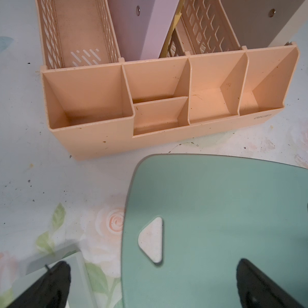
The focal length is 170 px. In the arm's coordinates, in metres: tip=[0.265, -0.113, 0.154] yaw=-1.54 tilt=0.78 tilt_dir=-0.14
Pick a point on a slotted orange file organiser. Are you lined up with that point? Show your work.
Slotted orange file organiser: at (104, 138)
Spot straight below the gripper: (136, 232)
Error right in the picture ≈ -0.044 m
Error up in the picture ≈ 0.100 m
Picture right, in the arm's axes = (cos(yaw), sin(yaw)) = (cos(-1.54), sin(-1.54)) = (0.031, -1.000)
Picture up, in the arm's axes = (-sin(yaw), cos(yaw)) = (1.000, 0.031)
Move = error right * picture right + error up * picture up = -0.044 * (0.031, -1.000) + 0.100 * (1.000, 0.031) = (0.099, 0.047) m
New position = tip + move = (0.265, -0.113) + (0.099, 0.047) = (0.364, -0.066) m
Distance to move = sqrt(0.099^2 + 0.047^2) = 0.110 m
Lined up (within 0.02 m)? 0.110 >= 0.02, so no
